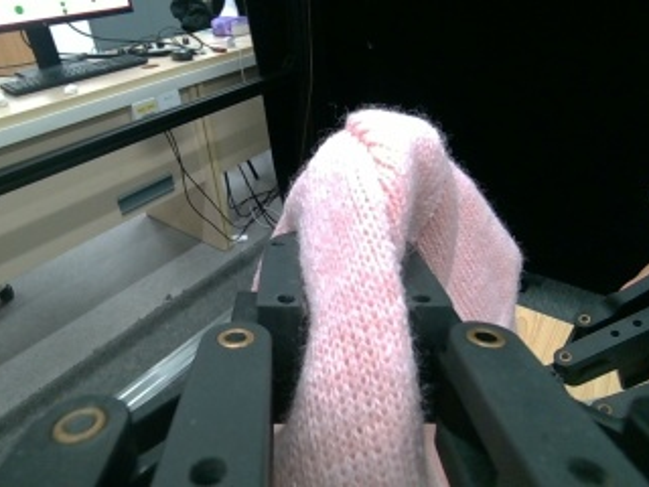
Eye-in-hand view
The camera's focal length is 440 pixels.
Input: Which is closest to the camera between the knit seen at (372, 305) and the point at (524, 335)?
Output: The knit seen at (372, 305) sits closer.
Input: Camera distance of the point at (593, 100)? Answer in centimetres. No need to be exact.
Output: Depth: 97 centimetres.
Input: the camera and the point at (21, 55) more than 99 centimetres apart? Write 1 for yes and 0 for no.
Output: 1
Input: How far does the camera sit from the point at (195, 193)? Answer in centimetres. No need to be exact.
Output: I'd say 164 centimetres.
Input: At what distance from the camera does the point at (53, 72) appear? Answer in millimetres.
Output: Depth: 1307 millimetres.
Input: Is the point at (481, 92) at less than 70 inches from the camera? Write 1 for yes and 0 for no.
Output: 1
